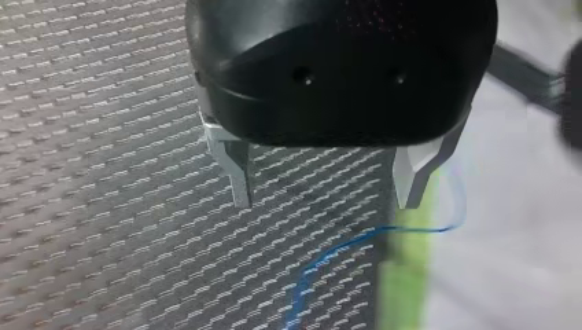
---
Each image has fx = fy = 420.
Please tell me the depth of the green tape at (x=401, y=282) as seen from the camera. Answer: The z-distance from the camera to the green tape at (x=401, y=282) is 0.453 m.
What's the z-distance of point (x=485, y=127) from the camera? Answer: Point (x=485, y=127) appears at a camera distance of 0.607 m.
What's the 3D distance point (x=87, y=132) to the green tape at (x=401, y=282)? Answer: The green tape at (x=401, y=282) lies at a distance from point (x=87, y=132) of about 0.348 m.
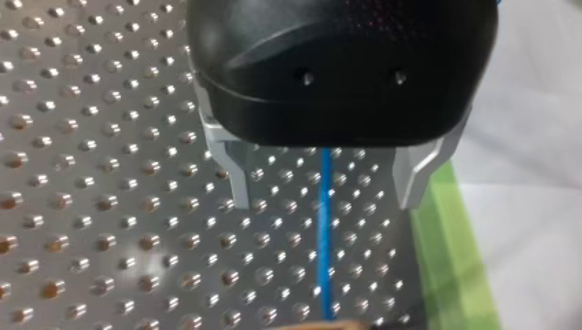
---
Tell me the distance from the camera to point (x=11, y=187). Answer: Relative to the camera, point (x=11, y=187) sits at a depth of 0.191 m.
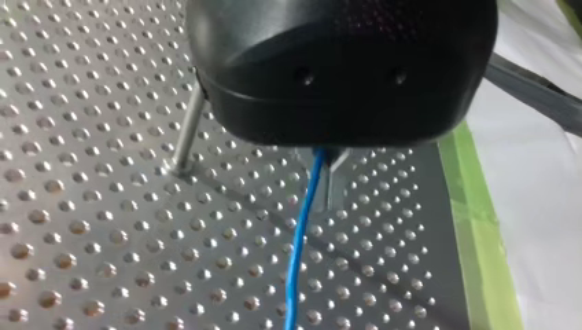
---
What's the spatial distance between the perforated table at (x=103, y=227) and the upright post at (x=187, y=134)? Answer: Between the perforated table at (x=103, y=227) and the upright post at (x=187, y=134), the distance is 0.070 m.
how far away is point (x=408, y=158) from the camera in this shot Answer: From the lens, point (x=408, y=158) is about 0.374 m away.
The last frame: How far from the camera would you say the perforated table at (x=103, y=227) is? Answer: The camera sees the perforated table at (x=103, y=227) at a depth of 0.232 m.
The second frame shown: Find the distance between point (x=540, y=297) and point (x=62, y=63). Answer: The direct distance between point (x=540, y=297) and point (x=62, y=63) works out to 0.360 m.
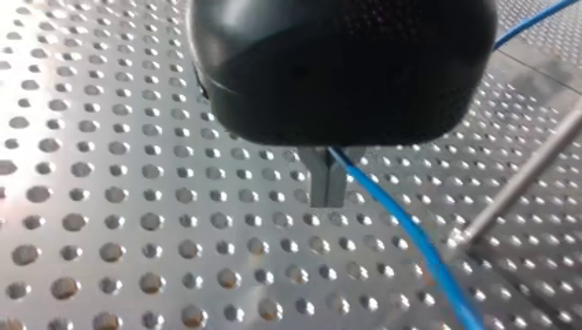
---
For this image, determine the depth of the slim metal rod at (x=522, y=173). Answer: The depth of the slim metal rod at (x=522, y=173) is 0.183 m.
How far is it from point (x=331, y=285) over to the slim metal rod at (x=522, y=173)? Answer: In the real scene, point (x=331, y=285) and the slim metal rod at (x=522, y=173) are separated by 0.097 m, point to point.
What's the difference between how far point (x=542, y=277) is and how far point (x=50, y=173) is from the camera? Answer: The depth gap between point (x=50, y=173) and the farther point (x=542, y=277) is 0.037 m.
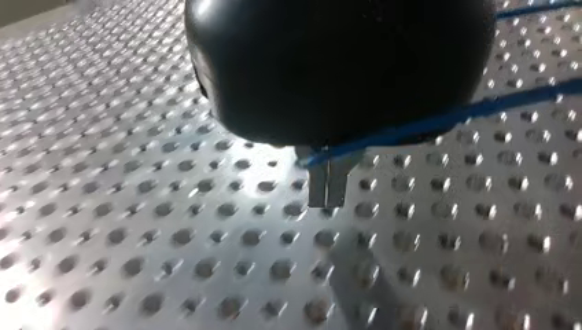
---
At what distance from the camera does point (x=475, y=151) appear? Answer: From the viewpoint of this photo, point (x=475, y=151) is 0.179 m away.
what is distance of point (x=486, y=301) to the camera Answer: Seen from the camera, point (x=486, y=301) lies at a depth of 0.129 m.
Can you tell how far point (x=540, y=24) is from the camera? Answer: Point (x=540, y=24) is at a depth of 0.252 m.
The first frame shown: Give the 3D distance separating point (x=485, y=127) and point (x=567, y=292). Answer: The 3D distance between point (x=485, y=127) and point (x=567, y=292) comes to 0.246 m.
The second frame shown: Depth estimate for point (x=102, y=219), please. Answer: Point (x=102, y=219) has a depth from the camera of 0.203 m.
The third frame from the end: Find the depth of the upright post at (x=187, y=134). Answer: The depth of the upright post at (x=187, y=134) is 0.246 m.
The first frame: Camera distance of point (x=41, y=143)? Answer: The image puts point (x=41, y=143) at a depth of 0.362 m.
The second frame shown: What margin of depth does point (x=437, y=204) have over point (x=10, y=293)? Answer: Along the optical axis, point (x=437, y=204) is offset behind point (x=10, y=293) by 0.132 m.
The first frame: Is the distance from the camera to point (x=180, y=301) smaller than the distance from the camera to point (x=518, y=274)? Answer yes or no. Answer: yes
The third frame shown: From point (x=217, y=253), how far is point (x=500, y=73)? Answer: The distance from point (x=217, y=253) to point (x=500, y=73) is 0.486 m.
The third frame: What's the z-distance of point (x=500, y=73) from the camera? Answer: Along the camera's viewing axis, point (x=500, y=73) is 0.563 m out.
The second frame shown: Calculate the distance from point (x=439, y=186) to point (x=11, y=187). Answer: The actual distance between point (x=439, y=186) and point (x=11, y=187) is close to 0.270 m.
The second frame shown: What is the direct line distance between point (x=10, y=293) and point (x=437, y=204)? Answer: The Euclidean distance from point (x=10, y=293) to point (x=437, y=204) measures 0.263 m.
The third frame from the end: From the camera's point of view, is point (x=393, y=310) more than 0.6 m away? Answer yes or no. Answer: no
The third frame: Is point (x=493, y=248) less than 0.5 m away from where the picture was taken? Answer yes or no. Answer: yes
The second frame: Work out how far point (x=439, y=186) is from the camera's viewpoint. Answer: Measured from the camera, point (x=439, y=186) is 0.316 m away.
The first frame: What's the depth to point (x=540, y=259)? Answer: By my estimate, point (x=540, y=259) is 0.555 m from the camera.
